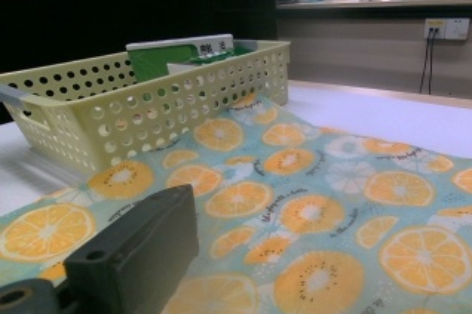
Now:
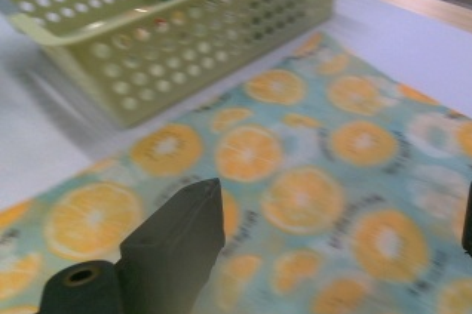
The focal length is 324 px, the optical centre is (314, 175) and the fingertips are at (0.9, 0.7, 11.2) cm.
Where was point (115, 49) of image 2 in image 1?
[109, 113]
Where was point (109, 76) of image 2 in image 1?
[100, 135]
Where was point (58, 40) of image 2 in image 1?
[65, 102]
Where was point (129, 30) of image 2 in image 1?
[123, 97]
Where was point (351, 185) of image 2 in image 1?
[279, 186]
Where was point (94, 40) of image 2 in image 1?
[93, 103]
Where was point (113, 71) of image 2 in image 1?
[104, 131]
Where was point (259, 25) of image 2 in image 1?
[226, 104]
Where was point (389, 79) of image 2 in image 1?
[312, 125]
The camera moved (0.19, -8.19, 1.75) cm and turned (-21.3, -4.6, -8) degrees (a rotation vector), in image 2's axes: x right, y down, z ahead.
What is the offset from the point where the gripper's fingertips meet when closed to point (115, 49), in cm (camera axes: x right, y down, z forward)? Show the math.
In image 1: (109, 113)
Lens distortion: small
Corrected for the turn = (109, 113) rotated by (21.3, 4.6, 8) degrees = (133, -53)
Parallax in y = -53 - 49 = -102 px
Pixels from centre = -53 - 175 = -228 px
Depth = (focal length × move down - pixels from centre × move ahead) / parallax = (324 × (-8.19) - (-228) × 1.75) / (-102) = (-2653.56 - (-399)) / (-102) = -2254.56 / (-102) = 22.1 cm
Right of the camera ≈ -13.7 cm
Down from the camera ≈ -8.7 cm
Offset = (right, down, depth) - fingertips = (-13.7, -8.7, 22.1) - (0.9, 0.7, 11.2) = (-14.6, -9.4, 10.9) cm
Between the fingers? no
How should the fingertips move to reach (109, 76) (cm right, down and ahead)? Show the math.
In image 1: (100, 135)
Lens distortion: small
Corrected for the turn = (100, 135) rotated by (21.3, 4.6, 8) degrees = (126, -26)
Parallax in y = -26 - 76 = -102 px
Pixels from centre = -26 - 175 = -201 px
Depth = (focal length × move down - pixels from centre × move ahead) / parallax = (324 × (-8.19) - (-201) × 1.75) / (-102) = (-2653.56 - (-351.75)) / (-102) = -2301.81 / (-102) = 22.6 cm
Right of the camera ≈ -14.5 cm
Down from the camera ≈ -7.0 cm
Offset = (right, down, depth) - fingertips = (-14.5, -7.0, 22.6) - (0.9, 0.7, 11.2) = (-15.4, -7.7, 11.4) cm
Between the fingers? no
